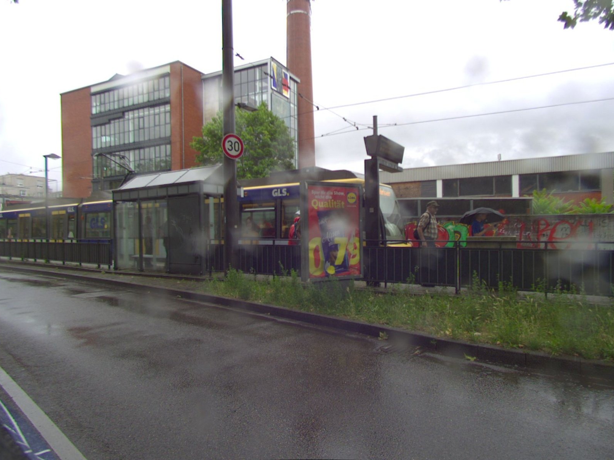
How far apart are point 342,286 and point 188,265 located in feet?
18.3

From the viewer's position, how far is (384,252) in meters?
7.84

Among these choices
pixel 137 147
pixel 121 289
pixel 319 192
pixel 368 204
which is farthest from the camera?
pixel 137 147

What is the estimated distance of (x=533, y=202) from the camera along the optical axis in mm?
15793

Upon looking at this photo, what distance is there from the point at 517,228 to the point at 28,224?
83.6 feet

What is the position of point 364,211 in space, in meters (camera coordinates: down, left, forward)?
(-0.36, -1.16, 7.71)

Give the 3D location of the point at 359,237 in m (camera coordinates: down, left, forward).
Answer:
(0.14, -1.05, 7.59)

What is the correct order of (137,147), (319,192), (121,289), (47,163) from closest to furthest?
(319,192), (121,289), (47,163), (137,147)

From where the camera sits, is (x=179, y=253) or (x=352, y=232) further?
(x=179, y=253)

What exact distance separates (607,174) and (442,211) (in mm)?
9702

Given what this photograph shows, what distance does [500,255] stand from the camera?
6766mm

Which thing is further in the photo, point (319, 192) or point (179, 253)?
point (179, 253)

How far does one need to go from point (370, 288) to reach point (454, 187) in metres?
16.8

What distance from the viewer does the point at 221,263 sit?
1016cm

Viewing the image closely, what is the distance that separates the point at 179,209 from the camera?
1097cm

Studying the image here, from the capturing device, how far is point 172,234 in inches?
441

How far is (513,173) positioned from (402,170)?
14.7 meters

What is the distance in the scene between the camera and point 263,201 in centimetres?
1263

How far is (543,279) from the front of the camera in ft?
20.9

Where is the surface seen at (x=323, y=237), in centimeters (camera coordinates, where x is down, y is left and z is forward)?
(13, -31, 725)

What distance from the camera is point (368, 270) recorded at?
7.95 m

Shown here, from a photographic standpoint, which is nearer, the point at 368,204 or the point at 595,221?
the point at 368,204

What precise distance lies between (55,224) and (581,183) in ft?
99.5
